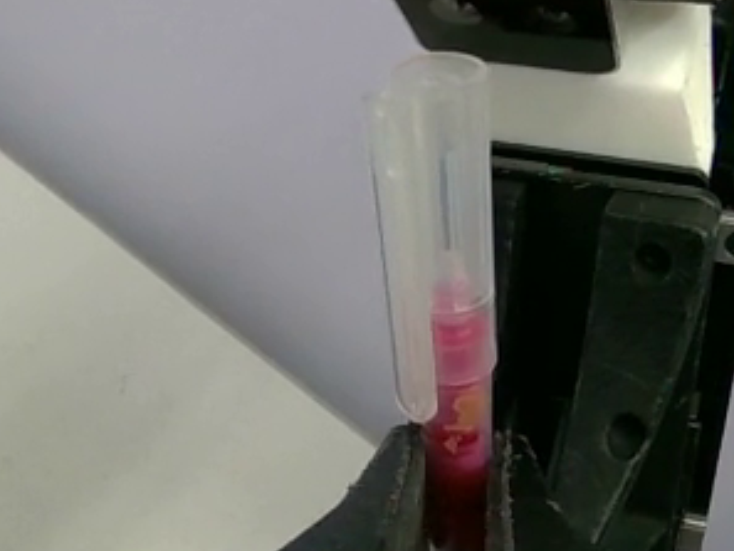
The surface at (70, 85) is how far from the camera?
85 centimeters
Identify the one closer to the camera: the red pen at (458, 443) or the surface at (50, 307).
The red pen at (458, 443)
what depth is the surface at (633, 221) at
18 centimeters
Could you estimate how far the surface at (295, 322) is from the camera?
86 centimeters
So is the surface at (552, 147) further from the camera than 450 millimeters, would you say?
No
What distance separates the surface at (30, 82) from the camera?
86 centimeters
